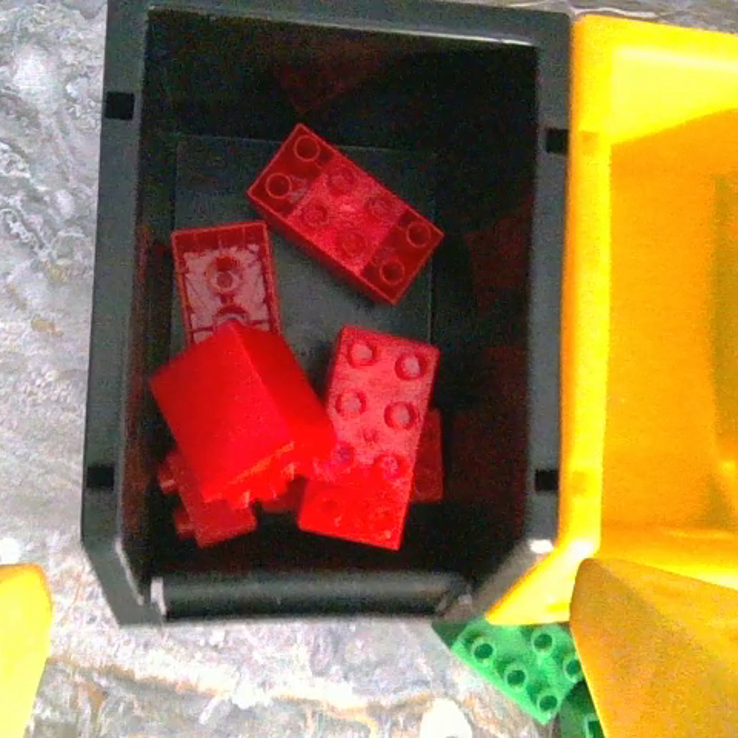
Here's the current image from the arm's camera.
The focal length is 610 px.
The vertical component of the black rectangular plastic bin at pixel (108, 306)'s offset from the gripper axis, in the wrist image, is 2.3 cm up.
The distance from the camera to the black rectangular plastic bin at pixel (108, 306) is 14.4 cm.
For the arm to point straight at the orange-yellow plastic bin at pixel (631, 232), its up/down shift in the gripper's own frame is 1.8 cm up.
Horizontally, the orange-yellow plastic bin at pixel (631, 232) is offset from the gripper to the right.
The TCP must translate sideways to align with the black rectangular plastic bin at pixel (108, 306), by 4.8 cm to the left.
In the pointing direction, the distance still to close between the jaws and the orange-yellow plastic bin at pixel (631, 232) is 17.3 cm.
